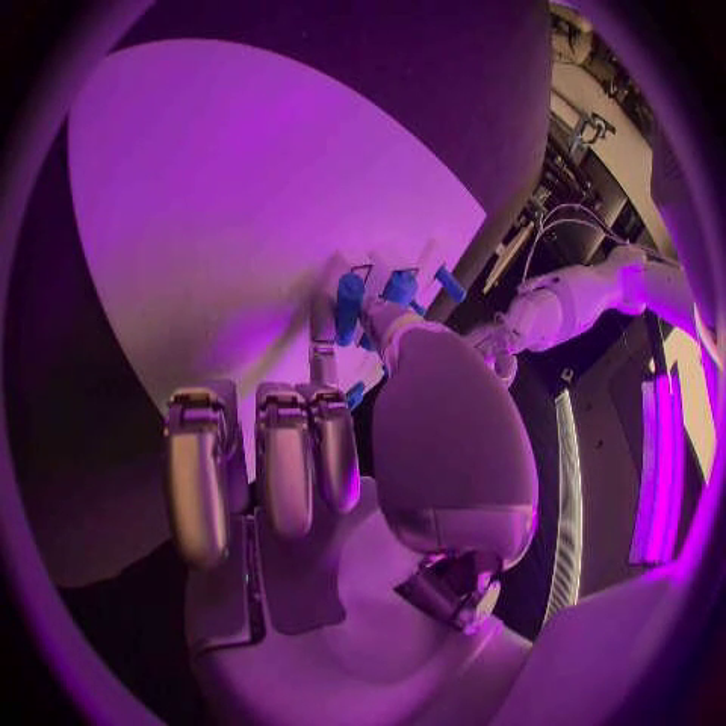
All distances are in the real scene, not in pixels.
The Euclidean distance from point (224,223) to point (274,277) measures 36 millimetres.
In this image, the depth of point (363,263) is roughly 119 millimetres.
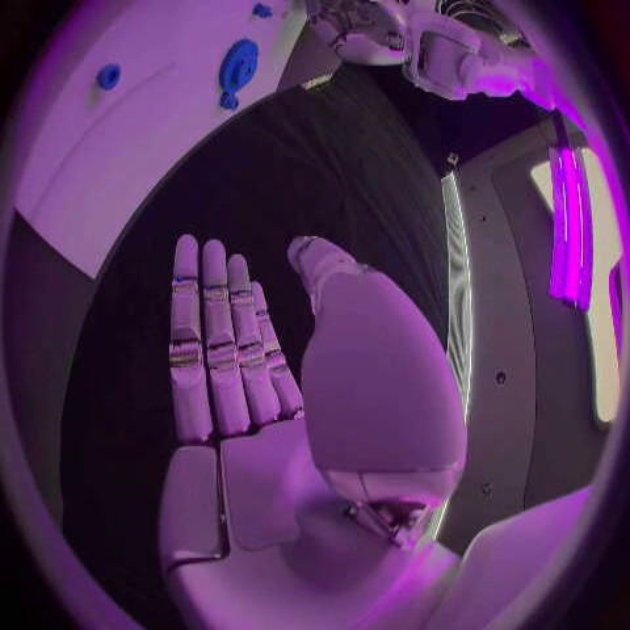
The Euclidean distance from point (454,210) to point (457,197) measures 198 millimetres.
In this image, the depth of point (449,247) is roughly 1659 millimetres.
